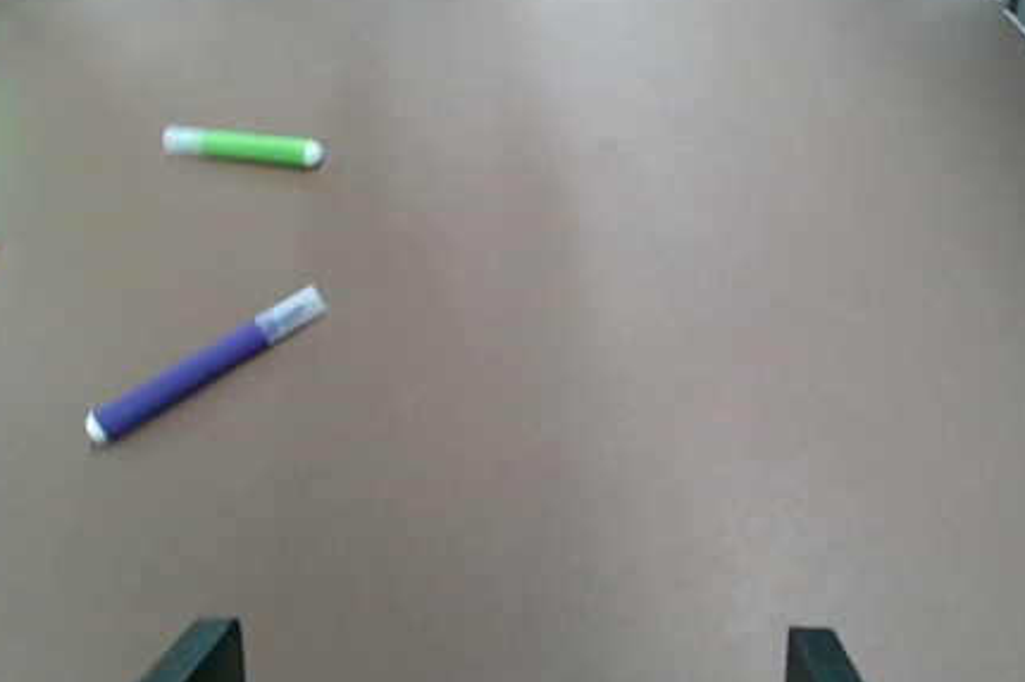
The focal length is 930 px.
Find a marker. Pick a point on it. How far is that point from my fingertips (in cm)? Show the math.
Where the fingertips would meet: pixel (524, 647), depth ≈ 16.4 cm
Marker: pixel (284, 318), depth ≈ 49.6 cm
Forward = object depth − fingertip depth = 49.6 − 16.4 = 33.2 cm
Right of the fingertips ≈ -15.0 cm
Down from the fingertips ≈ -5.6 cm
Straight-line distance = √(forward² + right² + down²) = √(33.2² + (-15.0)² + (-5.6)²) = 36.9 cm
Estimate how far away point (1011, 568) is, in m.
0.338
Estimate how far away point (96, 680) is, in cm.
37.2
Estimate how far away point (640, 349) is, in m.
0.446
